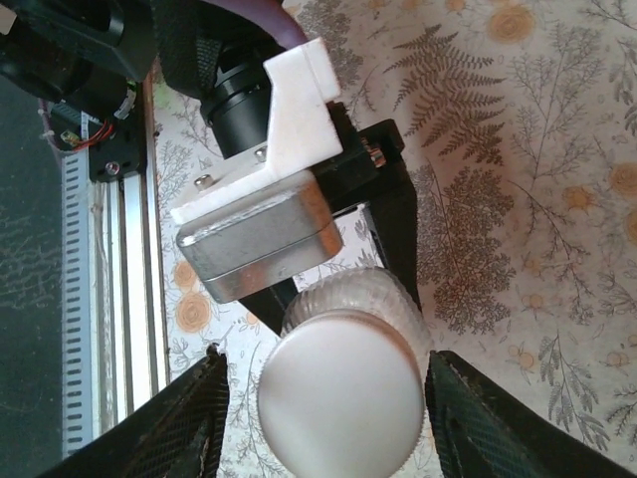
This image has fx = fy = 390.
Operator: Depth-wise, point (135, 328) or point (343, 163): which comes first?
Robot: Point (343, 163).
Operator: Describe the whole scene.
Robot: Black gripper fingers in the foreground reach toward a clear container with a round white lid. Another robot arm, with a silver box-shaped device on a white bracket, has its black jaws at the container. Behind them is a pale surface printed with ferns and flowers, with a metal rail and a dark green area on the left.
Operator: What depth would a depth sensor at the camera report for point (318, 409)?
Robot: 8.8cm.
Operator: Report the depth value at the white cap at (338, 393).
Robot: 8.7cm.
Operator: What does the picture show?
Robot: Two robot grippers are at a clear container with a white lid, over a surface with a botanical print.
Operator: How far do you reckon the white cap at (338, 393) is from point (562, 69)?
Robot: 37.5cm.
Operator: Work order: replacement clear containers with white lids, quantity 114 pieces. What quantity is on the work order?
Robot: The work order lists 114 pieces.
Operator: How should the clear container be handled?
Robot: Grip it gently but firmly around its sides so it isn't crushed or dropped.
